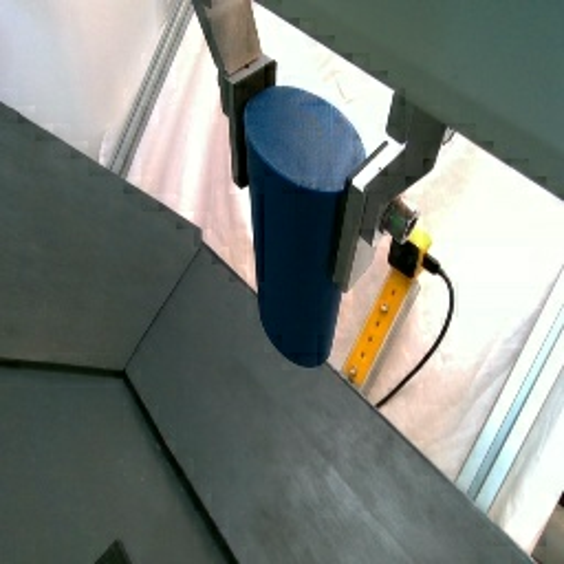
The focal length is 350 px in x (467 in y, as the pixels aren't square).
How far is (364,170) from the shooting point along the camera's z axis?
10.3 cm

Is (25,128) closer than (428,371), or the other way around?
(25,128)

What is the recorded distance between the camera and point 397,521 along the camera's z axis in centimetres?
33.7

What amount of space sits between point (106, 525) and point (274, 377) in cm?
21.7

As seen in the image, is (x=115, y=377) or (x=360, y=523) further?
(x=115, y=377)

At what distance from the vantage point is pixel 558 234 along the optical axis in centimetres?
43.5

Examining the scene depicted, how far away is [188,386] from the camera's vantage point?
0.427m

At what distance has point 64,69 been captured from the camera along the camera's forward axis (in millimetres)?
844

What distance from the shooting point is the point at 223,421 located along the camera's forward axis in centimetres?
39.9

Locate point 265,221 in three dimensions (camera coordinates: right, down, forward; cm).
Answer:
(-0.4, -1.8, 12.9)

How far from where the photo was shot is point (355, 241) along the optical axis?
11.4cm

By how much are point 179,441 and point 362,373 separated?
252mm

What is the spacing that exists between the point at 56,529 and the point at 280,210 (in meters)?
0.259

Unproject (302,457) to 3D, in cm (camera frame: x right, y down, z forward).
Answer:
(3.0, 14.1, 37.5)

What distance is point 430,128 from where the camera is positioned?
88 mm

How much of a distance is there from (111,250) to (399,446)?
399 millimetres

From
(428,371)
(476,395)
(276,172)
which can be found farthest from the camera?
(428,371)

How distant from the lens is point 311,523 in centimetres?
33.4

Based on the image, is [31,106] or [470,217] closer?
[470,217]

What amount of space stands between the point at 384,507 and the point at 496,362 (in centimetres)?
22.0

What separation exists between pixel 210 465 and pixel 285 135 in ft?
1.039

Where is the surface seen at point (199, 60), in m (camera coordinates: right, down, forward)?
(-0.192, -0.426, 0.869)

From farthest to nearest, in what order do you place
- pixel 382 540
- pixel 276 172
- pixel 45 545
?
pixel 382 540
pixel 45 545
pixel 276 172
